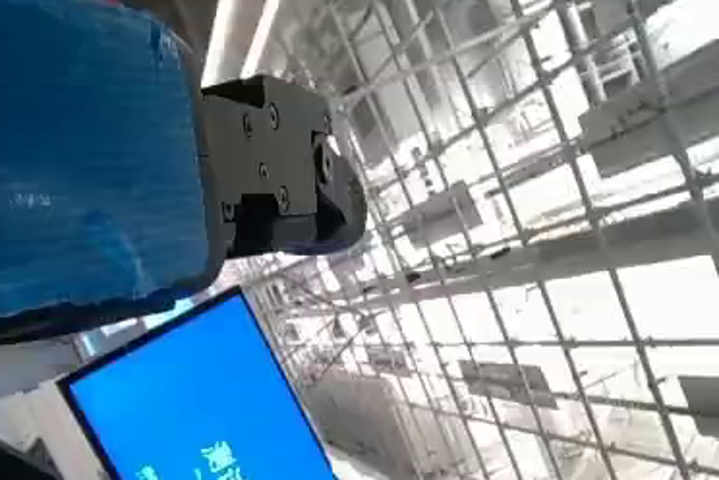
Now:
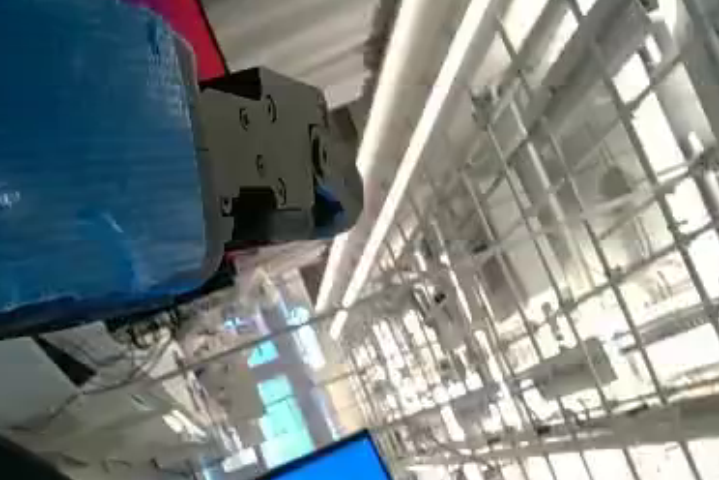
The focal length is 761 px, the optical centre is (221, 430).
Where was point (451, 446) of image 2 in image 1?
[326, 297]
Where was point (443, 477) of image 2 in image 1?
[320, 328]
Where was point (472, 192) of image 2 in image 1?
[341, 28]
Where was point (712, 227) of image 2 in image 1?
[572, 64]
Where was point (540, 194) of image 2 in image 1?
[409, 29]
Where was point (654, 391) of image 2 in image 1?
[515, 234]
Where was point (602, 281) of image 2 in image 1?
[468, 123]
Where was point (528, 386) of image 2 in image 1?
[399, 233]
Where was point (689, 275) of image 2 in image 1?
[549, 115]
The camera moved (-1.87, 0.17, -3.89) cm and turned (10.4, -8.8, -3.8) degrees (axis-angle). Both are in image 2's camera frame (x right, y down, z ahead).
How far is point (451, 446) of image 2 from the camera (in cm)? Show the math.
Match in image 1: (326, 297)
Lens distortion: small
With the camera's turn undone = (326, 297) rotated by (-10.4, 8.8, 3.8) degrees = (451, 446)
Disparity in x = 451 - 451 = 0 px, too small to triangulate
Depth by eye ≈ 562.3 cm
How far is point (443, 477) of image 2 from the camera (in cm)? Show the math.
Match in image 1: (320, 328)
Lens distortion: small
With the camera's turn undone = (320, 328) rotated by (-10.4, 8.8, 3.8) degrees = (443, 477)
Disparity in x = 443 - 443 = 0 px, too small to triangulate
Depth by eye ≈ 569.0 cm
